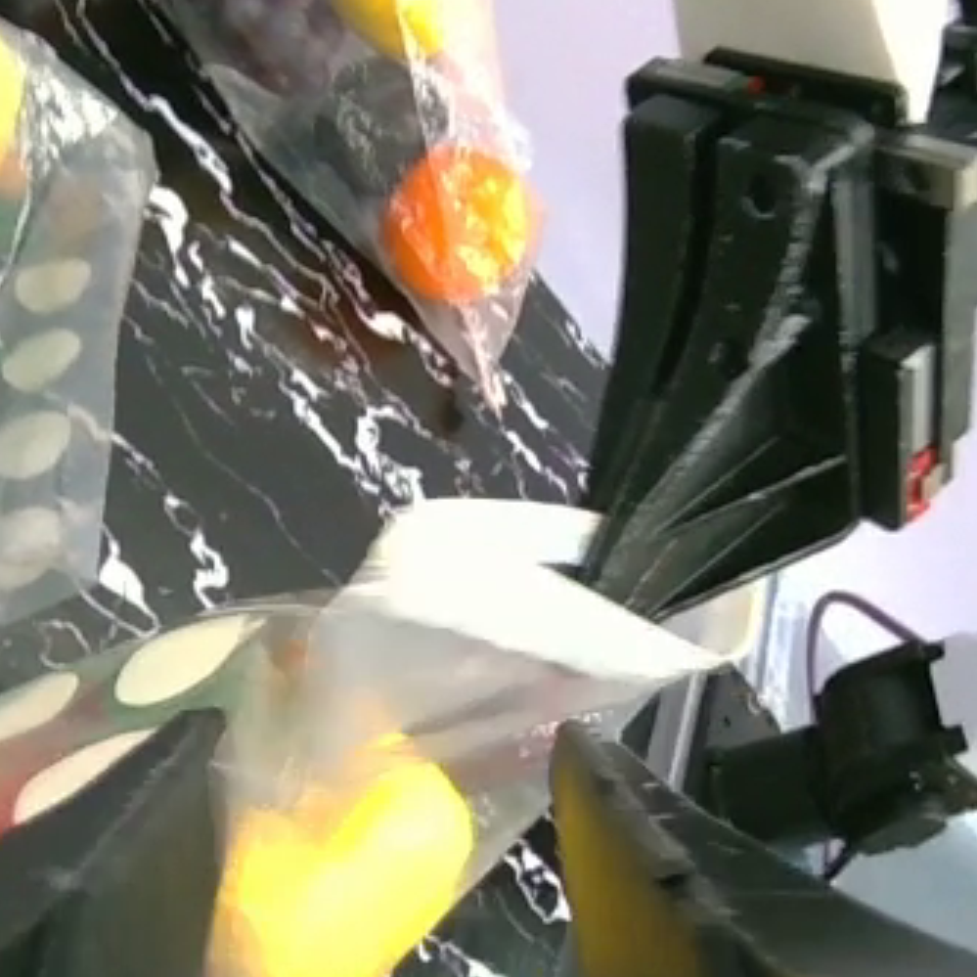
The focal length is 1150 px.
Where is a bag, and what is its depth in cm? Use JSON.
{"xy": [333, 13], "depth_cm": 52.6}
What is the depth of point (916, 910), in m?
0.79
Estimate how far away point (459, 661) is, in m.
0.18
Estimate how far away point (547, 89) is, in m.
0.73
